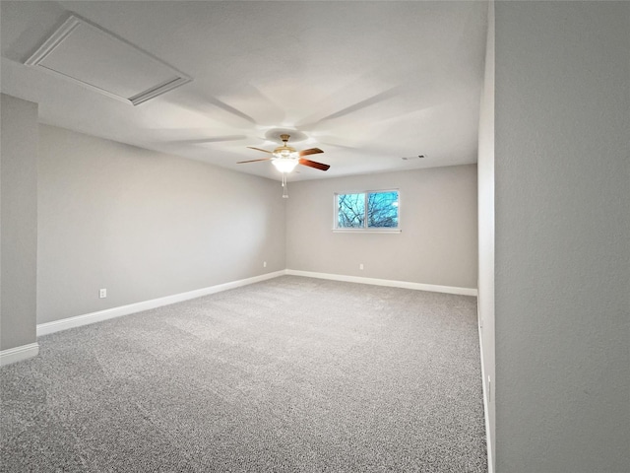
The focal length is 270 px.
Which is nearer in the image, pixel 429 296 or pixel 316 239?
pixel 429 296

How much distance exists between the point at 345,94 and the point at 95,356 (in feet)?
10.8

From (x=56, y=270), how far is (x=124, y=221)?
94cm

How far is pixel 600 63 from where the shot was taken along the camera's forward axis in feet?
3.15

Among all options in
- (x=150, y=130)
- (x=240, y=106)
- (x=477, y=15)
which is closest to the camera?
(x=477, y=15)

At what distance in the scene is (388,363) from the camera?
242 cm

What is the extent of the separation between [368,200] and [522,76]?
15.9 ft

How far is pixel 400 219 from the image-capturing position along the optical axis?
5422mm

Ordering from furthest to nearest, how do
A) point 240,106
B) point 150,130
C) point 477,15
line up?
1. point 150,130
2. point 240,106
3. point 477,15

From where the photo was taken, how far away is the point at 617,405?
3.16ft

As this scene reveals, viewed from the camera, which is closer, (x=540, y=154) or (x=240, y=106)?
(x=540, y=154)

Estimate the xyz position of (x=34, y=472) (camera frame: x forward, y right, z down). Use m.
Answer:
(1.31, -1.38, 1.16)

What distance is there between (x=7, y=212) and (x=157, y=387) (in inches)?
82.5

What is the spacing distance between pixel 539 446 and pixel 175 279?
461 cm

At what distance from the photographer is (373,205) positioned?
19.2ft

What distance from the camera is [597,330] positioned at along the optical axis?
98 centimetres

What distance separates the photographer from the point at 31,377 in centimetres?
215

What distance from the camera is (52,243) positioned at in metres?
3.09

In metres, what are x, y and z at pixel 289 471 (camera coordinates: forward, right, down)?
(1.32, -0.12, 1.17)

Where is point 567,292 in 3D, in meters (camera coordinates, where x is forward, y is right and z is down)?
(1.01, 0.96, 0.21)

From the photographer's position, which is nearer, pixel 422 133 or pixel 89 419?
pixel 89 419

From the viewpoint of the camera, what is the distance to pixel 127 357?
2496mm

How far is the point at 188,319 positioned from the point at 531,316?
143 inches
